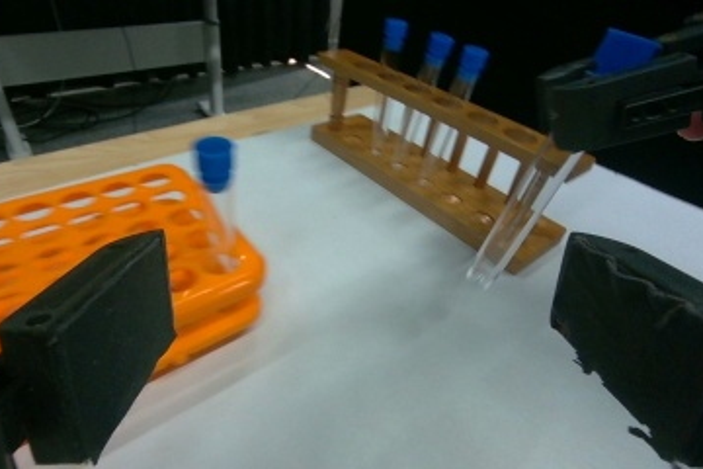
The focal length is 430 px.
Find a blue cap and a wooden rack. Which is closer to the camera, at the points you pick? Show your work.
Blue cap: pixel (213, 147), depth ~ 16.9 cm
Wooden rack: pixel (457, 200), depth ~ 34.5 cm
Depths: 16.9 < 34.5
Closer to the camera: blue cap
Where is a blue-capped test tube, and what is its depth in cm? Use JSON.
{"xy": [395, 32], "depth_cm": 32.9}
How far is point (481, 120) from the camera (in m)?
0.299
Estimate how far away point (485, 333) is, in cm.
25.7
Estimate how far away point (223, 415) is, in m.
0.203
